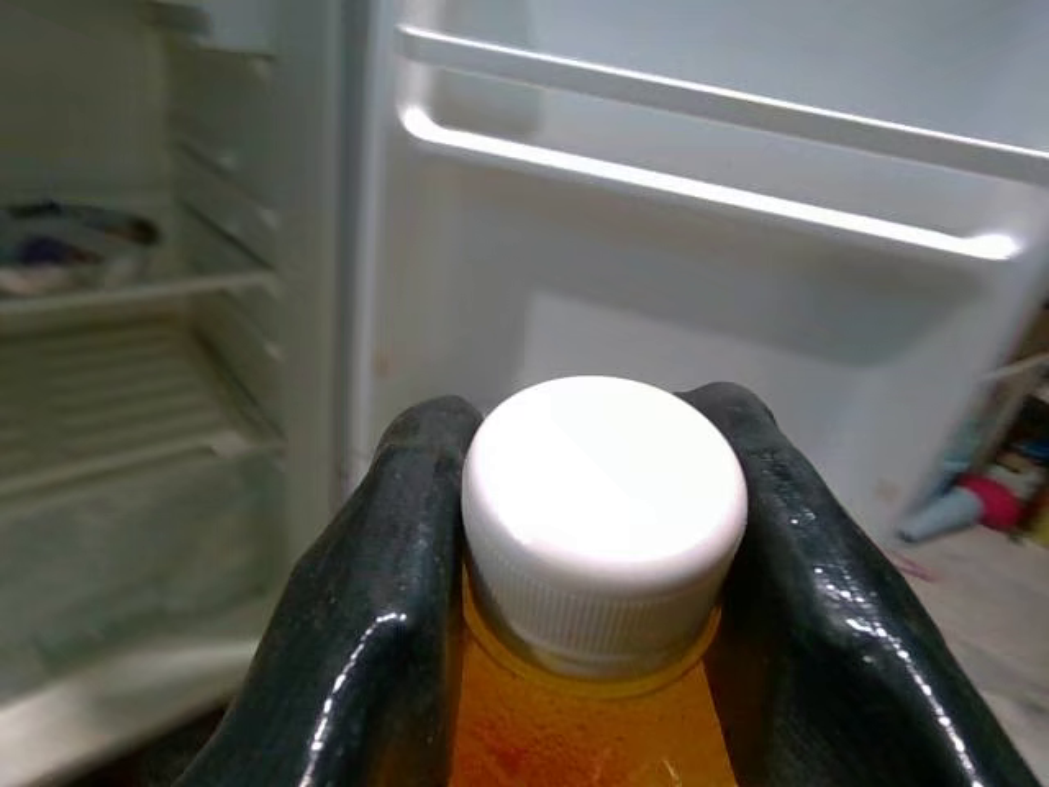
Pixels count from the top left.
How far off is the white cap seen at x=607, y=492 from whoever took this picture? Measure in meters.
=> 0.064 m.
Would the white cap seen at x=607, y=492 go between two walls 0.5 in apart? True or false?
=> False.
